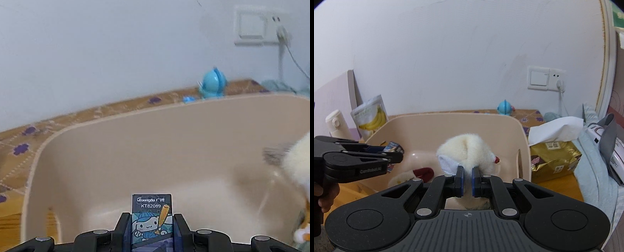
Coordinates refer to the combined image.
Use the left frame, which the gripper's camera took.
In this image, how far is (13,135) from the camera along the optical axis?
0.45m

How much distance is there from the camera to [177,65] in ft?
1.76

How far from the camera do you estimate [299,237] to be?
0.17 metres

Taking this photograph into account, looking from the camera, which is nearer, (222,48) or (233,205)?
(233,205)

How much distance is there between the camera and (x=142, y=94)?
543mm

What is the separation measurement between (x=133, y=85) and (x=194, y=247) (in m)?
0.45

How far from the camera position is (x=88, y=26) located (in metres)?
0.44

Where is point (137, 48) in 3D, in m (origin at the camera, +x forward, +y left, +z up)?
(0.489, 0.032, 0.149)

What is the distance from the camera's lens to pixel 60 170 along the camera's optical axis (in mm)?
233

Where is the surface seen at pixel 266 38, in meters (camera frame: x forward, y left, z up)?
(0.569, -0.265, 0.216)

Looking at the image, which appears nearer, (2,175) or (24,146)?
(2,175)

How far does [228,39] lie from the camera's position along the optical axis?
0.55 m

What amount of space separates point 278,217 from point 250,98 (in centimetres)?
14.2

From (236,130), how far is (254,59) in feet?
1.25

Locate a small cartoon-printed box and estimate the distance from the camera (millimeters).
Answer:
[151,236], 124 millimeters

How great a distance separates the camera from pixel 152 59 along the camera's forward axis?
512 millimetres

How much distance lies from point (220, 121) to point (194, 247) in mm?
195

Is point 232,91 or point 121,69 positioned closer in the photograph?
point 121,69

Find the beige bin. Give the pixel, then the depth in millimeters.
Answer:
(118,123), 248 millimeters
